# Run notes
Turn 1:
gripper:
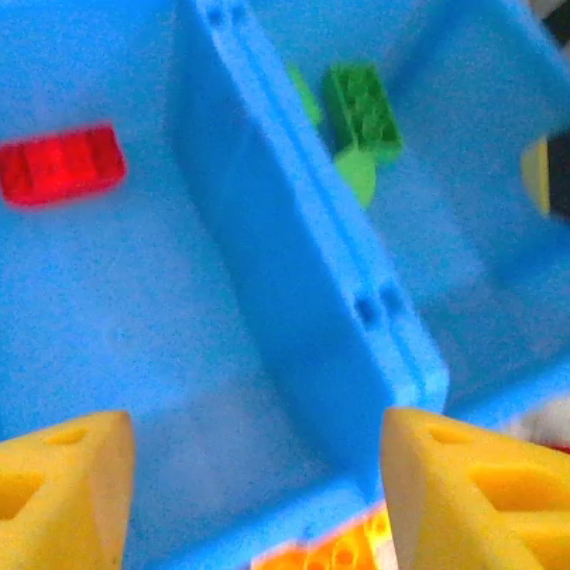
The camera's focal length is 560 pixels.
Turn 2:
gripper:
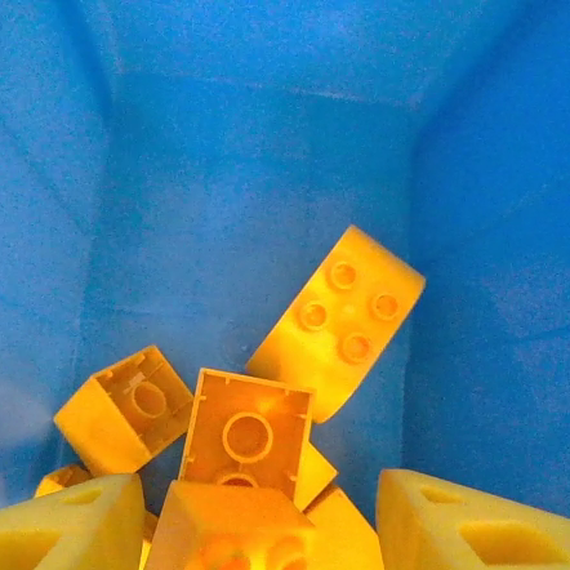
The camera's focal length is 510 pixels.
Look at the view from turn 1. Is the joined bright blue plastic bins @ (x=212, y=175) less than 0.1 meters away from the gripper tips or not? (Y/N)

N

